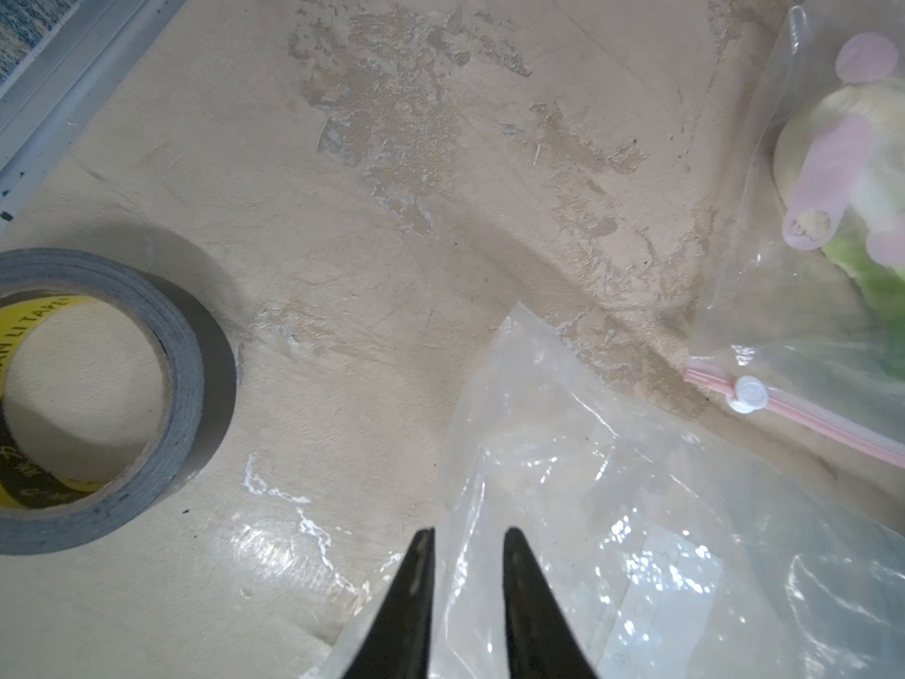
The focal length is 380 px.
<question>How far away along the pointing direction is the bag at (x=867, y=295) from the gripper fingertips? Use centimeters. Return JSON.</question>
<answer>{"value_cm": 16.0}</answer>
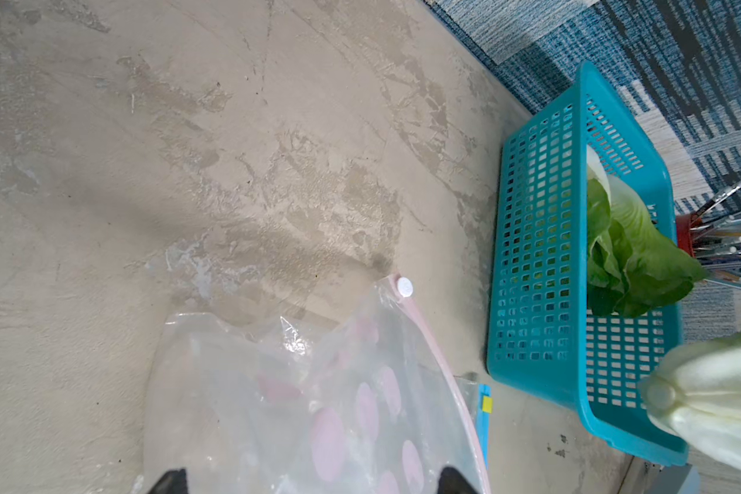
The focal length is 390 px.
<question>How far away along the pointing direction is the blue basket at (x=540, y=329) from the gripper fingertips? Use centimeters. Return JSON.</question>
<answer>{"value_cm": 23.1}</answer>
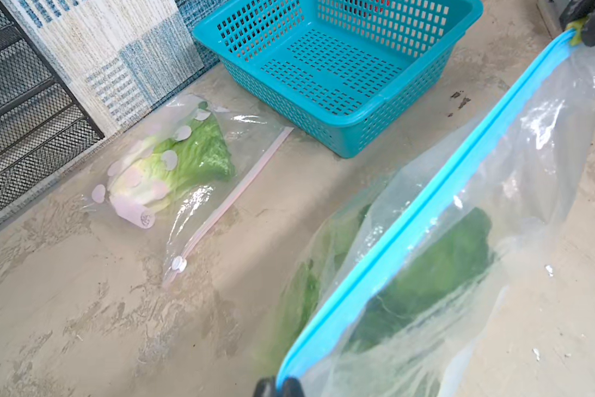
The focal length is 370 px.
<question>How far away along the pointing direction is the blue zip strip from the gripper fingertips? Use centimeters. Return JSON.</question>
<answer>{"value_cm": 0.5}</answer>
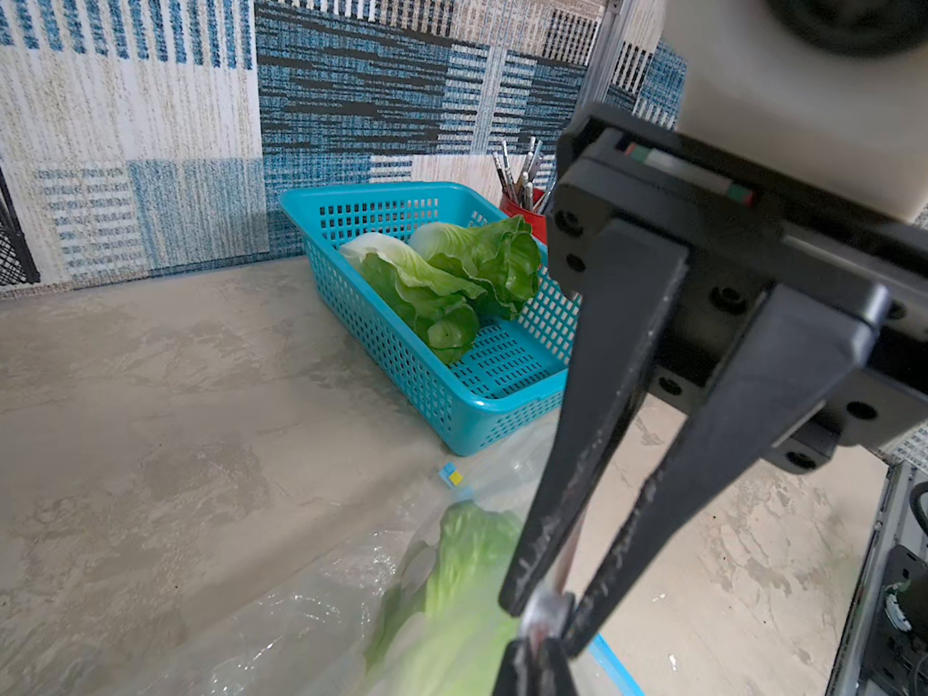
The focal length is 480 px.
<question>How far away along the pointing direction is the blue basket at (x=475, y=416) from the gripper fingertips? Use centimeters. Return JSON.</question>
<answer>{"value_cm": 28.4}</answer>
